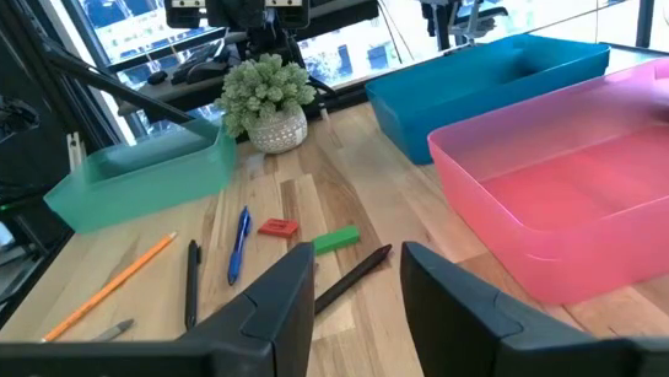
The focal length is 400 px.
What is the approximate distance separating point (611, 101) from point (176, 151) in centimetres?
61.6

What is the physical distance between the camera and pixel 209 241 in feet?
1.47

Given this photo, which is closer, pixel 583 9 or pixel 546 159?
pixel 546 159

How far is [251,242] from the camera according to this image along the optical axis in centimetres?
42.6

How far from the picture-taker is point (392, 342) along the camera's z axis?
27.2cm

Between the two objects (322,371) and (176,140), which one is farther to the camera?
(176,140)

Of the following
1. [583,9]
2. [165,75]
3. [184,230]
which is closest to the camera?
[184,230]

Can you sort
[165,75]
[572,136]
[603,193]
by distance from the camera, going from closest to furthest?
[603,193] < [572,136] < [165,75]

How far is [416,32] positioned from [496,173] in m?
3.08

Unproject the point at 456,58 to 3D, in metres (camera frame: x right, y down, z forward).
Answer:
(0.183, -0.196, 0.605)

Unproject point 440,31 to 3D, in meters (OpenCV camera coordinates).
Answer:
(0.800, -1.196, 3.046)

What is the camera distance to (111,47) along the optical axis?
3.28 meters

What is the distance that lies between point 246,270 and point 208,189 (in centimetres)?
21.0

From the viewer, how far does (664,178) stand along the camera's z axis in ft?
1.12

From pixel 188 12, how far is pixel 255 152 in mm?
232

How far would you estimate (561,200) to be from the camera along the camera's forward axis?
0.35 m

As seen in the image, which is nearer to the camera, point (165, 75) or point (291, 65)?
point (291, 65)

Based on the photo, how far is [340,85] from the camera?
0.80 metres

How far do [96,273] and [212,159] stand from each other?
7.75 inches

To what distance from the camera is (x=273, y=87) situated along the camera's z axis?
565 millimetres

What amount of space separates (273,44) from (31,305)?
0.49 metres

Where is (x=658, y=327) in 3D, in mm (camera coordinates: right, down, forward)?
(189, 81, 234)

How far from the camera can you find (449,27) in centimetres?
300.5
